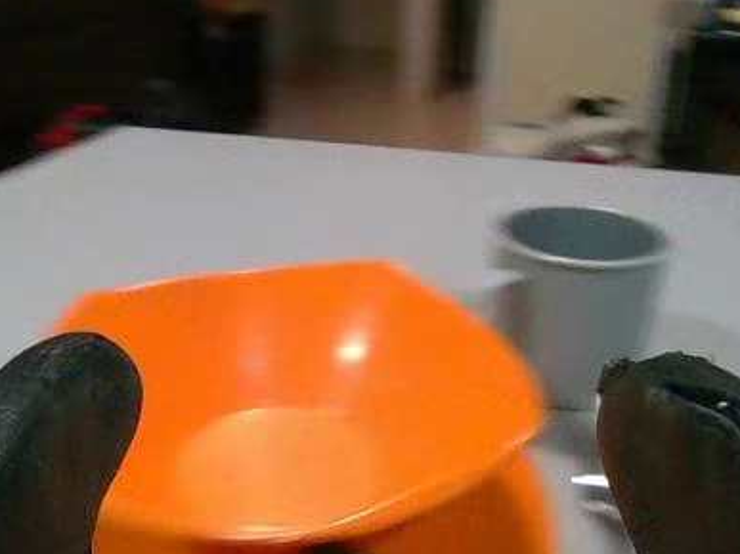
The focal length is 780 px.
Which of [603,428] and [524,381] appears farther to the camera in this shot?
[524,381]

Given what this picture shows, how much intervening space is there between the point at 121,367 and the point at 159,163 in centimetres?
77.2

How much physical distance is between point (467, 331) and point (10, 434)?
275 millimetres

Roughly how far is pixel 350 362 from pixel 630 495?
26.7 cm

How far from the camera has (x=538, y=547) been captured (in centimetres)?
28.2

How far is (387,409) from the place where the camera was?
337 millimetres

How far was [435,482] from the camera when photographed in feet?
0.819

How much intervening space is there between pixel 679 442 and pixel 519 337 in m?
0.302

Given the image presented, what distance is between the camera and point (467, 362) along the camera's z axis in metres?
0.322

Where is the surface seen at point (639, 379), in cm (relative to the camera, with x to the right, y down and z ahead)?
(3.1, 1.2, 9.3)

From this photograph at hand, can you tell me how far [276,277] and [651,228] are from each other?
0.185m

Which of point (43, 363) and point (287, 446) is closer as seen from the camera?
point (43, 363)

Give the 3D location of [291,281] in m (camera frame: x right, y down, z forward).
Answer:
(-0.038, 0.003, 0.372)

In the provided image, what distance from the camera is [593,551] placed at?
30.6 cm

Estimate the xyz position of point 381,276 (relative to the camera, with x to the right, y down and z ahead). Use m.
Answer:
(0.005, 0.000, 0.368)

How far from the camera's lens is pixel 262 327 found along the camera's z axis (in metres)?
0.365

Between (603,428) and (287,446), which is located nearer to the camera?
(603,428)

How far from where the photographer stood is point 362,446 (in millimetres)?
331

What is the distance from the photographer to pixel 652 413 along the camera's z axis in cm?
8.9

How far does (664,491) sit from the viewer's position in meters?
0.086
